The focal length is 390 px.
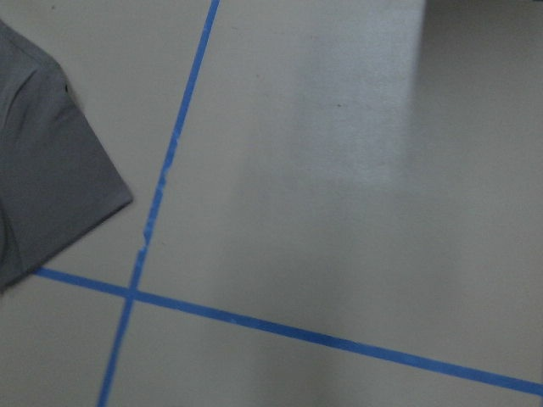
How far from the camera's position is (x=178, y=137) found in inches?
17.45

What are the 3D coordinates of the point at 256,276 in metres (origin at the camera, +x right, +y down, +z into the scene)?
(-0.016, 0.075, 0.396)

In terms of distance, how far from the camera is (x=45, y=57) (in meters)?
0.492

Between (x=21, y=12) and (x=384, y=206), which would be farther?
(x=21, y=12)

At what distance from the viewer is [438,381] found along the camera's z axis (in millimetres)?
356

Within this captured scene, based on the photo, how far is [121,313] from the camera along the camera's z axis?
15.84 inches

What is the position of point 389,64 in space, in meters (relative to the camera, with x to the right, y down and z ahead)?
(0.129, -0.152, 0.435)

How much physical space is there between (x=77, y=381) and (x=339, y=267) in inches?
11.25

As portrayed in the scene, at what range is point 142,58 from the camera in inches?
18.65

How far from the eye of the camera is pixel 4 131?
0.473 metres

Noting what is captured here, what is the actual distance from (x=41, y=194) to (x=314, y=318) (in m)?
0.334

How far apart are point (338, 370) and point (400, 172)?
0.205 meters

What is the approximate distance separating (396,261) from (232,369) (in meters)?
0.190

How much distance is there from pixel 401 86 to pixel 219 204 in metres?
0.235

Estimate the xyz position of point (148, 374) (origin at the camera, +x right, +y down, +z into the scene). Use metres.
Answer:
(-0.122, 0.169, 0.385)

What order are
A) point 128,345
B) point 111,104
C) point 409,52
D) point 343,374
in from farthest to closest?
point 111,104 > point 409,52 > point 128,345 > point 343,374

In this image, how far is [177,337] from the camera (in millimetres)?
390

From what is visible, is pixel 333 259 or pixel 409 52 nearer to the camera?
pixel 333 259

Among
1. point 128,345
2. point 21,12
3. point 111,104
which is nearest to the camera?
point 128,345

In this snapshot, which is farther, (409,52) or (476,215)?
(409,52)

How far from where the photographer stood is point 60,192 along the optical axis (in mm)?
444

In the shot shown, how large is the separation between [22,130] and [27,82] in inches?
2.52

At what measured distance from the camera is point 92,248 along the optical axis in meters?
0.423
